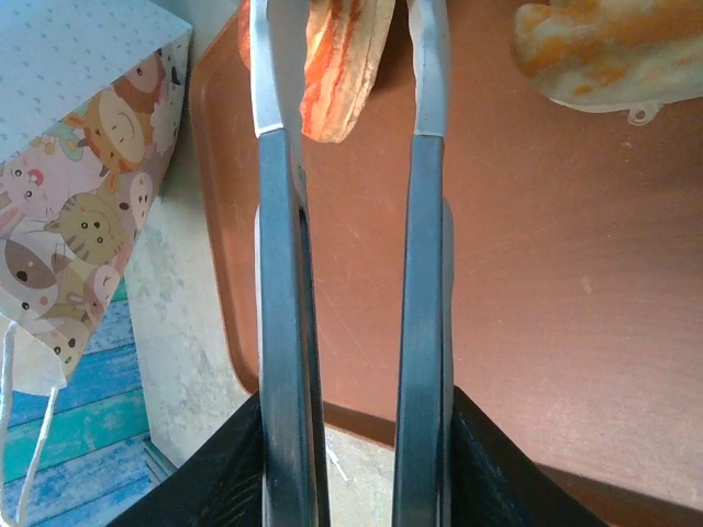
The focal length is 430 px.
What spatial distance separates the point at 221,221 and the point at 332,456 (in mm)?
205

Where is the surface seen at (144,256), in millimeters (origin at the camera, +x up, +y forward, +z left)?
(6, 583, 282)

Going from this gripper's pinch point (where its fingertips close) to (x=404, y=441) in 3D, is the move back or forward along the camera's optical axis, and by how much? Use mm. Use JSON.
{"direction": "back", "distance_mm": 20}

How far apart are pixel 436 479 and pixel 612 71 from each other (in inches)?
3.62

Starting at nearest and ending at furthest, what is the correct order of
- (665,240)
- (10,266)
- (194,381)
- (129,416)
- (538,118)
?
(665,240), (538,118), (10,266), (194,381), (129,416)

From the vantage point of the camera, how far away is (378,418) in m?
0.241

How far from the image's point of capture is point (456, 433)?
7.7 cm

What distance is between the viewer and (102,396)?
28.58 inches

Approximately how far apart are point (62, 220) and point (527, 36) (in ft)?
0.887

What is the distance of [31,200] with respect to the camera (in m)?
0.242

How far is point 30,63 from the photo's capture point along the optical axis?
0.851 ft

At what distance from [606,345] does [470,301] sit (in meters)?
0.053

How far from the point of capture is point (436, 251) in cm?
8.3

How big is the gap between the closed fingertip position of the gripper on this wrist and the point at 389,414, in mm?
148

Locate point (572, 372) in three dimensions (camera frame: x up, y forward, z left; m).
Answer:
(-0.040, 0.152, -0.079)

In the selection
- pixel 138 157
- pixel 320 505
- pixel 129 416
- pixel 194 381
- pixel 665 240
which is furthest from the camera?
pixel 129 416

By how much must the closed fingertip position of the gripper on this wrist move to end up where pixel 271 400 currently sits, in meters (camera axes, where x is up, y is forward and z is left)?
(0.008, -0.020, 0.016)

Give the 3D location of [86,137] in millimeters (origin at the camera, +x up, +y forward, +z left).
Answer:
(79, 273, 170)

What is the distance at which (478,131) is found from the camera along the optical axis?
166 mm

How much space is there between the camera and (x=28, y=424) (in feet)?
2.163

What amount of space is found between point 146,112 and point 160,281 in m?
0.269

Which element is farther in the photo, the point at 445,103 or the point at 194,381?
the point at 194,381

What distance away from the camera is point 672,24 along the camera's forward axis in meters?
0.084

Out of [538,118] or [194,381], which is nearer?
[538,118]

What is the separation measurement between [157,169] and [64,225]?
4.37 inches

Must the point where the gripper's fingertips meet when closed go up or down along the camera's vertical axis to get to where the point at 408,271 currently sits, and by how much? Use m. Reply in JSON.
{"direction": "up", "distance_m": 0.031}

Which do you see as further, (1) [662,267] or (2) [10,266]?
(2) [10,266]
